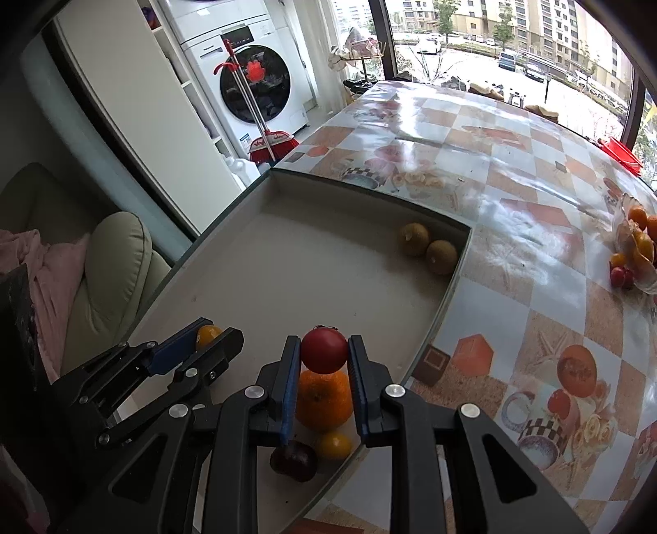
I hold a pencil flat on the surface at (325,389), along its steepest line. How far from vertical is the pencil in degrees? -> 72 degrees
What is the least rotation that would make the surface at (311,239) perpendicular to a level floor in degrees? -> 88 degrees
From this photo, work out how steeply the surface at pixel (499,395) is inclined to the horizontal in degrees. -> 0 degrees
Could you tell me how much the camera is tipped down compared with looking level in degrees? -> 55 degrees
